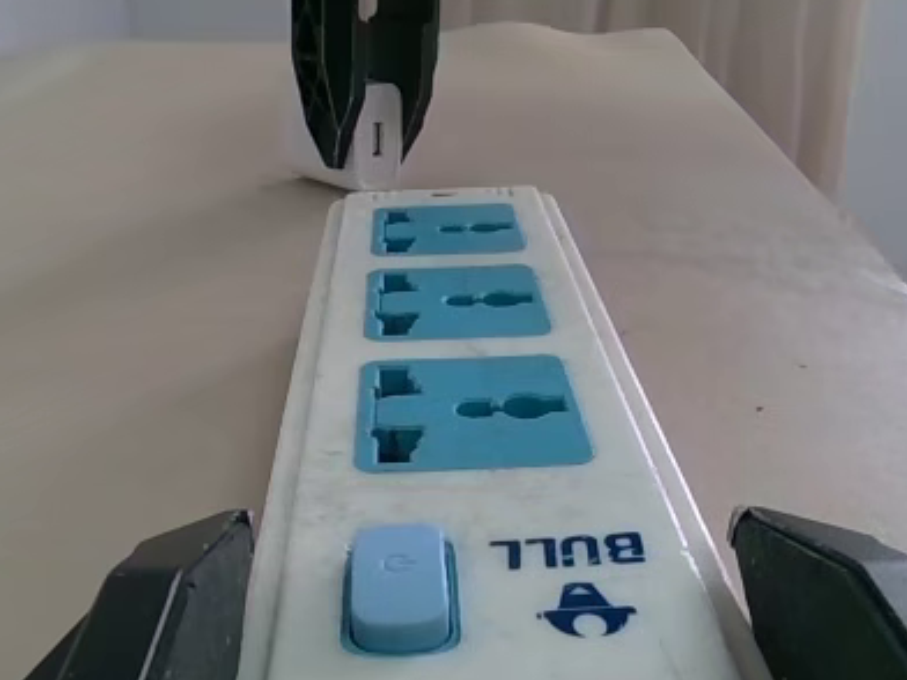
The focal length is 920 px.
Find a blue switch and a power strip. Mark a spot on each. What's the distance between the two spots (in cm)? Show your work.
Blue switch: pixel (403, 590), depth ≈ 9.8 cm
Power strip: pixel (484, 604), depth ≈ 10.1 cm
Difference across the image ≈ 0.9 cm
Depth difference = 10.1 - 9.8 = 0.3 cm
Distance = √(difference across the image² + depth difference²) = √(0.9² + 0.3²) = 0.9 cm
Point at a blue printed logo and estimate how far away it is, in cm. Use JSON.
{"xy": [588, 595], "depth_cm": 10.2}
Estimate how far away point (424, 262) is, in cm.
19.5
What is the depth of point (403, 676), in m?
0.09
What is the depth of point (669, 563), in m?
0.11
